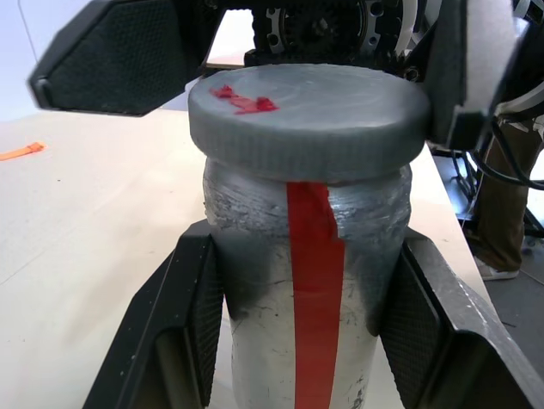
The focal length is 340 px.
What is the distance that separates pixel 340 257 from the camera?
0.063 meters

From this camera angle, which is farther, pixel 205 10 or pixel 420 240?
pixel 205 10

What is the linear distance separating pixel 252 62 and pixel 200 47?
1.14 inches

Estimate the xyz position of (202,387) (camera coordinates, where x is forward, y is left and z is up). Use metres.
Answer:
(0.069, 0.014, -0.037)

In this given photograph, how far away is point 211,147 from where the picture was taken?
62mm

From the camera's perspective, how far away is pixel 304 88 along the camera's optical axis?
70mm

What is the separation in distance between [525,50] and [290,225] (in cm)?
22.2

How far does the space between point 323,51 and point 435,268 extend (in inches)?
3.72

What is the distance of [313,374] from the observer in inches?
3.17

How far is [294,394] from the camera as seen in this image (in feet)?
0.276

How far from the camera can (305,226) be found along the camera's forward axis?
0.061m

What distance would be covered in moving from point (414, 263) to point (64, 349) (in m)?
0.252

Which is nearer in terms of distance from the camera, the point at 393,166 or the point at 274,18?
the point at 393,166

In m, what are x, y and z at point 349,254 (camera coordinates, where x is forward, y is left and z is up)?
(0.064, -0.014, -0.009)

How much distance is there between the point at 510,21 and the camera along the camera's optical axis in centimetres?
6.1

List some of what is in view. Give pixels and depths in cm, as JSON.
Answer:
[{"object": "jar", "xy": [316, 257], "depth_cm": 6.3}, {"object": "grey lid", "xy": [307, 108], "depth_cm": 6.1}]

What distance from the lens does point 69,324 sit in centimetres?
25.0

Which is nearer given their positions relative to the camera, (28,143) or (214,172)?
(214,172)
